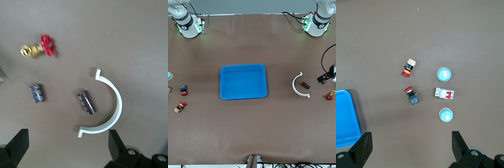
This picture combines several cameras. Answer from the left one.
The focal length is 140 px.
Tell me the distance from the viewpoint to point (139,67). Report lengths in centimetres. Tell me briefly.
It's 35.4 centimeters away.
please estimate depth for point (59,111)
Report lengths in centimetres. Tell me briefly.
Looks like 38.9 centimeters.
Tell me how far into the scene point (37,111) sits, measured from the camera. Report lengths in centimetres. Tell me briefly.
Maybe 38.9 centimeters.
